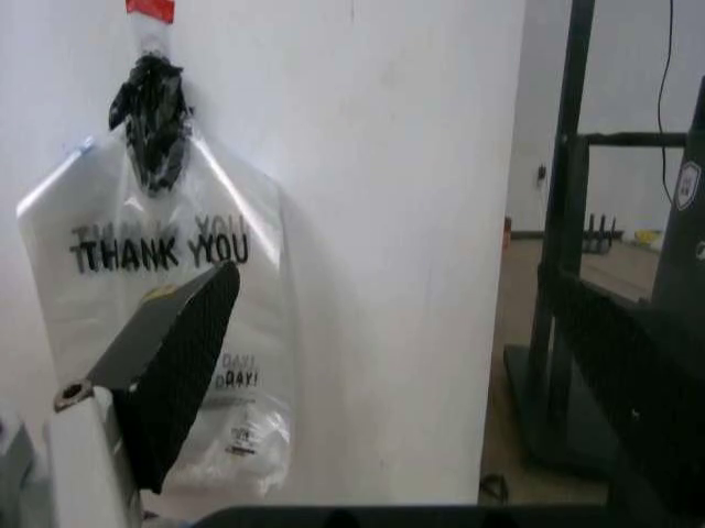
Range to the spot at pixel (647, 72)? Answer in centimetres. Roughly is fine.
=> Around 247 cm
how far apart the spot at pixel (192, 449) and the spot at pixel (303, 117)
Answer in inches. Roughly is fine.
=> Around 15 in
